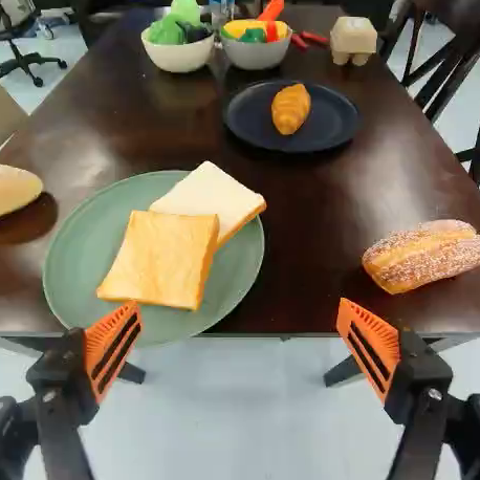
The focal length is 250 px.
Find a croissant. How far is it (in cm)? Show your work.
Pixel: (290, 108)
Opposite edges: (270, 109), (309, 109)
Apparent span = 309 − 270 = 39 px
Real span ≈ 6.7 cm
Distance from the camera = focal length × real span / apparent span = 250 × 6.7 / 39 = 42.9 cm
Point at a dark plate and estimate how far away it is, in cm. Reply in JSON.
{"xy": [339, 128], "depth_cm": 44.5}
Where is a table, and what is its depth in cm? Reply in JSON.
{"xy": [313, 210], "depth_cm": 34.2}
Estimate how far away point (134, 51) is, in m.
0.675
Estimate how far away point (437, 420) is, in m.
0.094
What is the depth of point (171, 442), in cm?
74.8
